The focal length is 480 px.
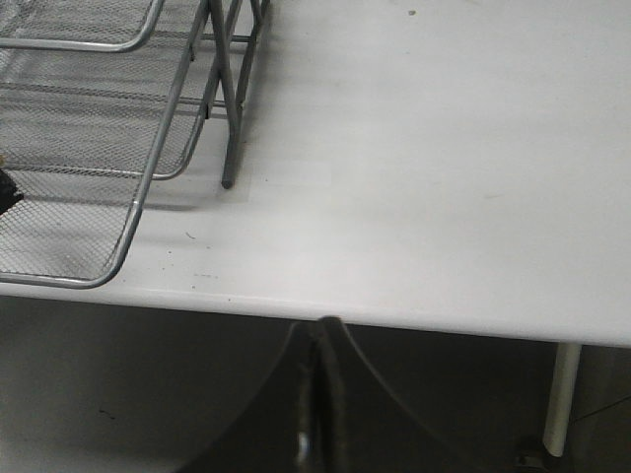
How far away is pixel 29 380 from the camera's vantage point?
1105mm

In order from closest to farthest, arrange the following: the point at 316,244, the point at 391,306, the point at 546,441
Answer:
the point at 391,306, the point at 316,244, the point at 546,441

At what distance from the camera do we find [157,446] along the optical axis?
1018 millimetres

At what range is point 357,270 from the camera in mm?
405

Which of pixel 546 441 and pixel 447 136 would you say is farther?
pixel 546 441

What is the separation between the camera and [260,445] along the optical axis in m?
0.07

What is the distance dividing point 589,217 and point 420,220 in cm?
14.6

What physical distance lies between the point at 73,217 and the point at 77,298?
0.258 ft

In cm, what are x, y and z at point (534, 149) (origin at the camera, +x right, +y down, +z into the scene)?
(21.3, -7.3, 46.9)

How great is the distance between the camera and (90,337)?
1.14 metres

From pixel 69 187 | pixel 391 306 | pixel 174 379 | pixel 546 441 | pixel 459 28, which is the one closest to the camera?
pixel 391 306

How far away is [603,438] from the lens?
842mm

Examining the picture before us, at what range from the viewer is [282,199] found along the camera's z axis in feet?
1.46

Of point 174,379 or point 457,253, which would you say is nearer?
point 457,253

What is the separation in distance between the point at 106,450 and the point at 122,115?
81.8cm

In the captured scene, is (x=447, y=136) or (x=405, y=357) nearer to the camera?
(x=447, y=136)

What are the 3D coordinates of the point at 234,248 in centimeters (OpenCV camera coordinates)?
(-6.7, 2.0, 41.8)

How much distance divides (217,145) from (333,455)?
1.435 feet

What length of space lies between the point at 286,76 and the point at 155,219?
213 mm

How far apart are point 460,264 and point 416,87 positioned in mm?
211

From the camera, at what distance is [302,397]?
3.11 inches

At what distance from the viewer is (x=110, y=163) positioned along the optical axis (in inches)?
18.18

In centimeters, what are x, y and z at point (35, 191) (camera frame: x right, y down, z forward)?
(-25.7, -3.1, 45.4)
